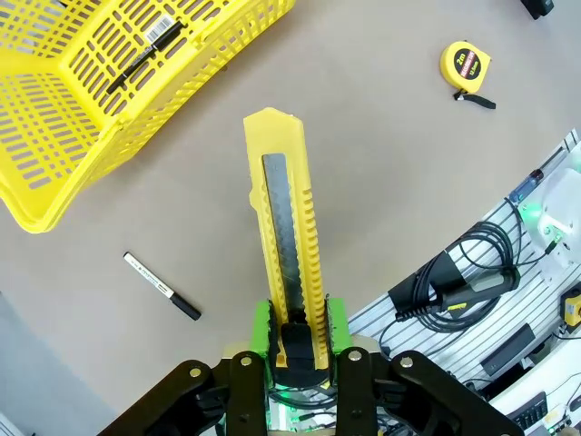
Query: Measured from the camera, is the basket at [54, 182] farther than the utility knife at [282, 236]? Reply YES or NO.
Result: YES
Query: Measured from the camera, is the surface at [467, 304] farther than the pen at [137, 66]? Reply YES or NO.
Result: YES
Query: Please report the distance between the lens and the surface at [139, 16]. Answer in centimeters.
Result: 32.5
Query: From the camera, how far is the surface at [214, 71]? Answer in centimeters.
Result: 31.6
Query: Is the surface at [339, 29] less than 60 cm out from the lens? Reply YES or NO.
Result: YES
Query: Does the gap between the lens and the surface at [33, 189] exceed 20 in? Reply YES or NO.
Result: NO
